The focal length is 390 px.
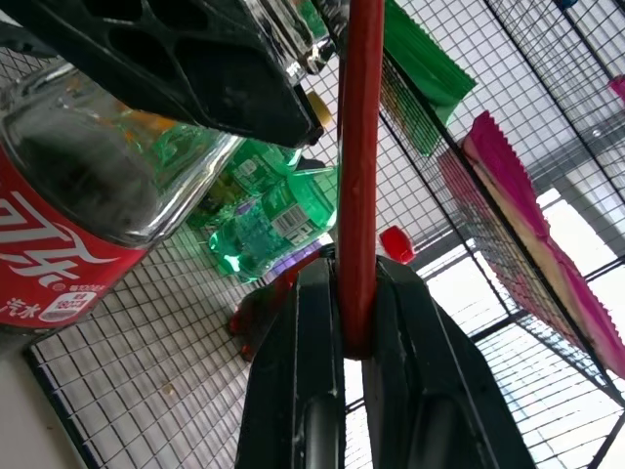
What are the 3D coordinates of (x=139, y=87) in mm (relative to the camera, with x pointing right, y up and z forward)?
(-31, 27, 70)

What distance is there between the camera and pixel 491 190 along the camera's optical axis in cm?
19.5

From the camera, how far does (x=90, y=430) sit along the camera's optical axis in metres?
0.169

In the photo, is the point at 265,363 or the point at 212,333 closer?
the point at 265,363

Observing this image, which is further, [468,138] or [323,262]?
[468,138]

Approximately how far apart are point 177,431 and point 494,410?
0.198 m

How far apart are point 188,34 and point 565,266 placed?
184mm

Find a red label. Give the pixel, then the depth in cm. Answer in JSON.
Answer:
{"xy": [45, 258], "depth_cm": 10.0}

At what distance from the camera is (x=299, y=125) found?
78 millimetres

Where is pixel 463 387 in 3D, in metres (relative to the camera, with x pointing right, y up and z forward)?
(0.024, -0.024, 0.061)

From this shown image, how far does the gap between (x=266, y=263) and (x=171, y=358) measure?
0.441 ft

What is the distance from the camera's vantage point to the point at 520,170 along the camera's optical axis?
0.180 meters

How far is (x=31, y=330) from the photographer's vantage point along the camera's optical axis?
0.114 m

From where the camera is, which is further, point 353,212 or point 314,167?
point 314,167

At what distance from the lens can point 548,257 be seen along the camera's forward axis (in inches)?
7.15

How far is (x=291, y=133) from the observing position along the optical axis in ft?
0.258

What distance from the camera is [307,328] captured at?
0.070 metres
